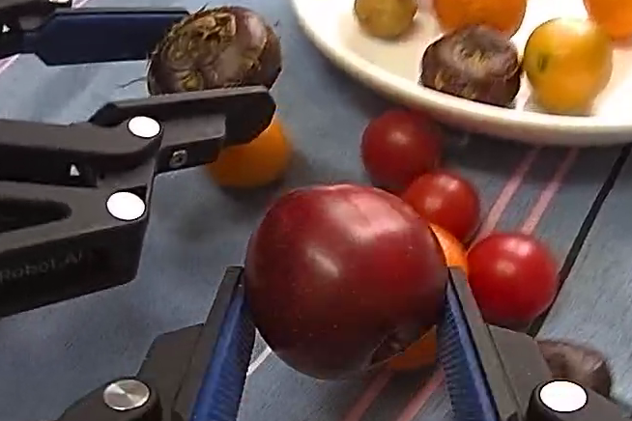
- From this photo, how wide is the dark-red plum, in m?
= 0.037
- Let me know the depth of the dark-red plum. Measure in m.
= 0.101
